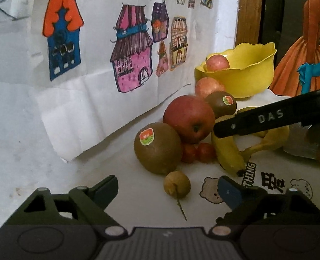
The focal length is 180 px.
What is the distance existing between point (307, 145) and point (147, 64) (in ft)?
0.932

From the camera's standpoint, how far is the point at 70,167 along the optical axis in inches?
7.05

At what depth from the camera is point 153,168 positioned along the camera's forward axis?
8.05 inches

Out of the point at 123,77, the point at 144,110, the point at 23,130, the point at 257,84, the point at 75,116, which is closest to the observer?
the point at 23,130

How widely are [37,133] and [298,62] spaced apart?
1053mm

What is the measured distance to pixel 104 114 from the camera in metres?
0.195

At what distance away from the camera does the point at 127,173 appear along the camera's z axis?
0.211m

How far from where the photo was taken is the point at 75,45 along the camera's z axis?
0.470ft

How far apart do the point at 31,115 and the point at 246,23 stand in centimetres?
63.3

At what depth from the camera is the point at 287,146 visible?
24.8 cm

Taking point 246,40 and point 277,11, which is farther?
point 277,11

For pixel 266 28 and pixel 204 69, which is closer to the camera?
pixel 204 69

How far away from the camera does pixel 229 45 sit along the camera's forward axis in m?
0.553

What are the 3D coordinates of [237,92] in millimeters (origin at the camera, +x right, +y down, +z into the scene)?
(183, -90, 402)

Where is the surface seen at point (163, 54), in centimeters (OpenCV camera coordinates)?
(0.5, -12.4, 28.0)

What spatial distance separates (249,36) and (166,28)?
15.74 inches

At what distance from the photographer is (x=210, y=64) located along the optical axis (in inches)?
16.96
